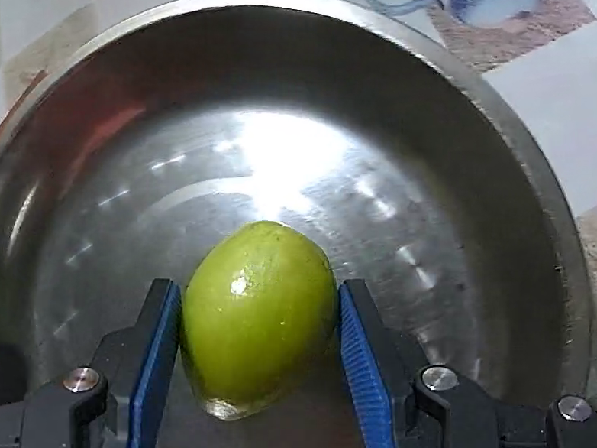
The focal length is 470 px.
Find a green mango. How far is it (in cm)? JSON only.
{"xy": [260, 319], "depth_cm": 10.3}
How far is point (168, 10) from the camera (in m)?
0.17
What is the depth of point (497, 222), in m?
0.13
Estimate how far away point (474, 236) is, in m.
0.14
